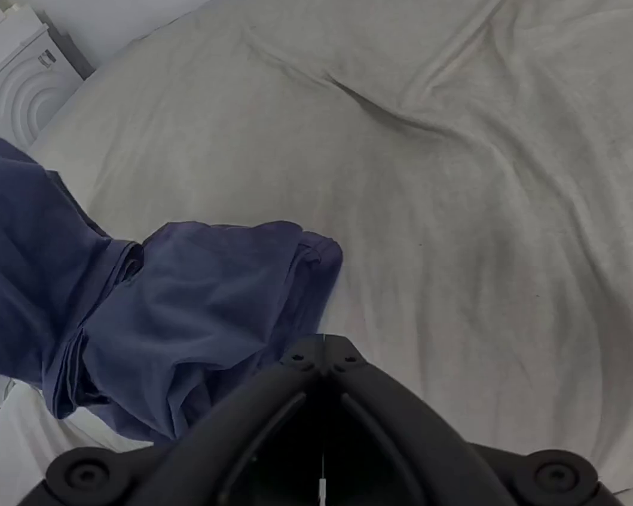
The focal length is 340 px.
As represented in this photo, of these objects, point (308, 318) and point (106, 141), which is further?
point (106, 141)

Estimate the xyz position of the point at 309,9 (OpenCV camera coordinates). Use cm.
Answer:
(-1.4, -41.8, 48.3)

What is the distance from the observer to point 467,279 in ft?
0.616

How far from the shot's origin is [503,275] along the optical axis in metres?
0.178

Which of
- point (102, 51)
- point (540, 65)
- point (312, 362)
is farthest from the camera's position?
point (102, 51)

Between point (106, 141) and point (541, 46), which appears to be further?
point (106, 141)

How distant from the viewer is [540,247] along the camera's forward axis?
0.568ft

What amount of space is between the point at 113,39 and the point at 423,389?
5.580 ft

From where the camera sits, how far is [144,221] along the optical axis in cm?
34.0

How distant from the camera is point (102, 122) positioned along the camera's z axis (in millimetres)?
596

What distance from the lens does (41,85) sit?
1009mm

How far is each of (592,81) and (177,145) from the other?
461 millimetres

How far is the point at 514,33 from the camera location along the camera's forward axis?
26.1cm

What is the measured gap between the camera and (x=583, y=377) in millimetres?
135

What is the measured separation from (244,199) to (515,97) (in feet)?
0.827

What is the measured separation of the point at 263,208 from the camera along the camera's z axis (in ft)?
0.924

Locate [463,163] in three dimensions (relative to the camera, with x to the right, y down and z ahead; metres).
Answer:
(0.106, -0.062, 0.222)

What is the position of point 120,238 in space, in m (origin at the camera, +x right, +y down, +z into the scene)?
(-0.219, -0.009, 0.342)

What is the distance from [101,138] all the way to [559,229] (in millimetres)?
702

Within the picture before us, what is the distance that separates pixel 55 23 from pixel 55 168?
1214 millimetres

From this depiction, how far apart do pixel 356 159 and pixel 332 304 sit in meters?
0.122

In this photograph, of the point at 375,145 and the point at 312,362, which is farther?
the point at 375,145

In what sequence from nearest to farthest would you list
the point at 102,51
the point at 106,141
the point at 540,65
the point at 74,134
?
the point at 540,65 < the point at 106,141 < the point at 74,134 < the point at 102,51
